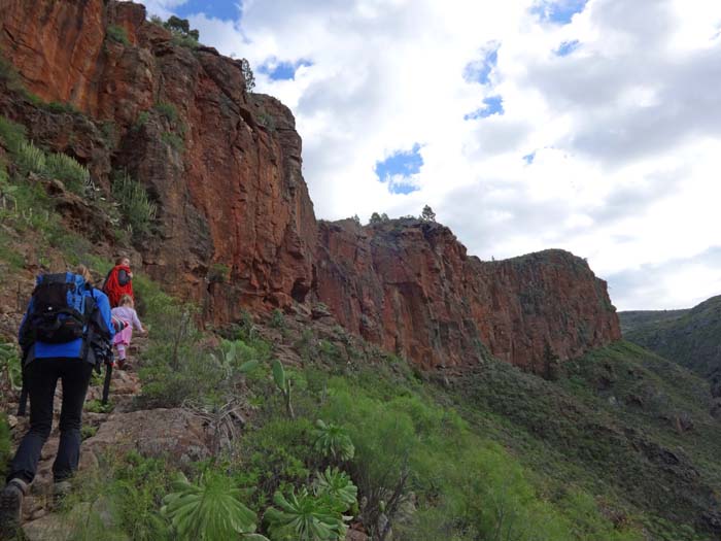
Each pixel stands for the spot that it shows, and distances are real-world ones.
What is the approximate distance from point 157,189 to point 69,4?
6.12 metres

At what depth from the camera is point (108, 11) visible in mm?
16766

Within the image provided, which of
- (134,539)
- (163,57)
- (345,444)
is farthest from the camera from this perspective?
(163,57)

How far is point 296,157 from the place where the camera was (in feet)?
86.8

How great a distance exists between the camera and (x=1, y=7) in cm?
1273

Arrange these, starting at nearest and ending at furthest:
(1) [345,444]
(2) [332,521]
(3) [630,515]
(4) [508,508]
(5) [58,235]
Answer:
1. (2) [332,521]
2. (1) [345,444]
3. (4) [508,508]
4. (5) [58,235]
5. (3) [630,515]

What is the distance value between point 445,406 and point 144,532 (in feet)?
90.6

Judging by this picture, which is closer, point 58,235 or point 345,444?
point 345,444

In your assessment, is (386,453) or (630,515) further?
(630,515)

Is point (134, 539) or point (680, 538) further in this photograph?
point (680, 538)

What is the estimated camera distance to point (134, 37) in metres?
17.4

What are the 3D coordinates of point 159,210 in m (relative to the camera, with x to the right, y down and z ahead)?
(-6.10, -1.81, 14.72)

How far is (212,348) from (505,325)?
54950 mm

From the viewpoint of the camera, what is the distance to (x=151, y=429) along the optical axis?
189 inches

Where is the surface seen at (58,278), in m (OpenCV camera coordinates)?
(-2.48, 0.07, 3.99)

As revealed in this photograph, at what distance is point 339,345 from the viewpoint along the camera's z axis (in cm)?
2158

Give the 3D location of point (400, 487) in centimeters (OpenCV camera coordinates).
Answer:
(52, 284, 634)

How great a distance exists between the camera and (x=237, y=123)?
821 inches

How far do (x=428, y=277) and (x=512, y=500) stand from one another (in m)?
39.0

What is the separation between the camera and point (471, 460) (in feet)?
30.2

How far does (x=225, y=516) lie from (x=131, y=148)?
1427 centimetres

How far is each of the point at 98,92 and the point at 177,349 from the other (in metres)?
12.2

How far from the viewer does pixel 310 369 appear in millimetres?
12492
